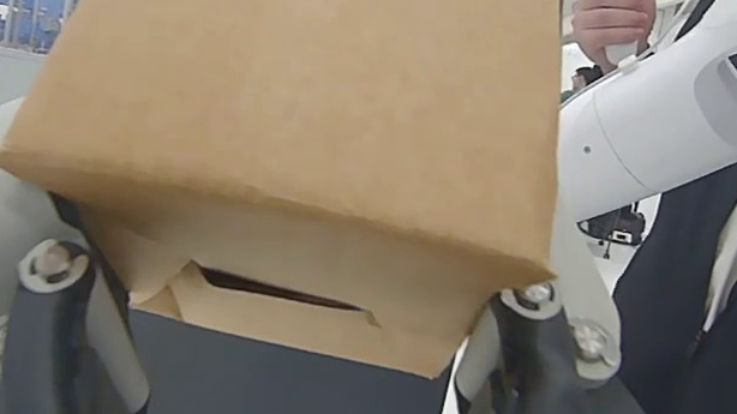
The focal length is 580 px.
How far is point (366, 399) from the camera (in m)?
1.186
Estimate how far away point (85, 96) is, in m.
0.088
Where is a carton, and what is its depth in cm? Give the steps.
Location: (301, 85)
Edge pixels: (58, 40), (556, 119)
Size in the image = √((556 − 58)² + (119 − 40)²) = 504 px
True size ≈ 8.0 cm
Distance = focal length × true size ÷ size in the image = 580 × 8.0 ÷ 504 = 9.2 cm
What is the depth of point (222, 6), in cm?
9.4
